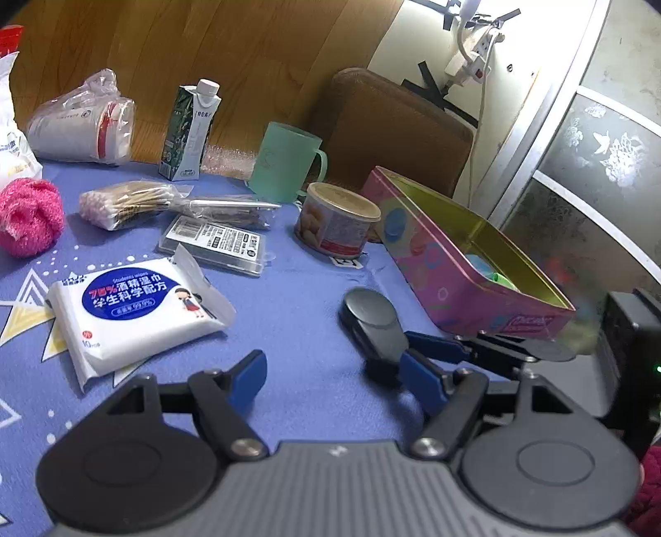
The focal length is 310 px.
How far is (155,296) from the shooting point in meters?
0.16

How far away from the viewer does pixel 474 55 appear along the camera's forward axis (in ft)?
1.26

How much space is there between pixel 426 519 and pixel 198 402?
6.5 cm

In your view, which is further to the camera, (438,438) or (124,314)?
(124,314)

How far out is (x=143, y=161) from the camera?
1.100 ft

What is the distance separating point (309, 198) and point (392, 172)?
0.807 ft

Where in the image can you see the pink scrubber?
(29,214)

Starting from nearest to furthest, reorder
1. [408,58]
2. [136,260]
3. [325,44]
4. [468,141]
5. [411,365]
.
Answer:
[411,365] → [136,260] → [325,44] → [408,58] → [468,141]

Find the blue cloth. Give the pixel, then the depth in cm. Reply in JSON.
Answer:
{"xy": [298, 297], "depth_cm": 24.1}

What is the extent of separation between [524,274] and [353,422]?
1.587ft

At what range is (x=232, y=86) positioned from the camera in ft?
1.21

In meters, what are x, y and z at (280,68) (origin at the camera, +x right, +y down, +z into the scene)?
(-0.086, -0.326, 0.378)

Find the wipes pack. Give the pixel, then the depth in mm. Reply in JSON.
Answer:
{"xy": [136, 310], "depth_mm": 145}

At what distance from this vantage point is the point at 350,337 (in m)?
0.23

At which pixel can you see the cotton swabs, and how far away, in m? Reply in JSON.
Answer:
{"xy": [128, 202], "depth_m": 0.199}

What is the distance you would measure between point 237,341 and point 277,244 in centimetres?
13.3

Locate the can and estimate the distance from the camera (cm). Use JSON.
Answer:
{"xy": [335, 222], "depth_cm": 30.2}

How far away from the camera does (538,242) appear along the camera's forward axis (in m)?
0.59

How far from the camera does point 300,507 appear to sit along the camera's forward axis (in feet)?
0.14

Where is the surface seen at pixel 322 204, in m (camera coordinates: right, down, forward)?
(-0.015, -0.079, 0.298)

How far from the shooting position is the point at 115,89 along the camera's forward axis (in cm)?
27.1

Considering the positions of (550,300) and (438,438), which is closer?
(438,438)

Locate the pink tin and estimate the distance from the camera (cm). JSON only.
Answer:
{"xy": [459, 264], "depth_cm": 28.1}
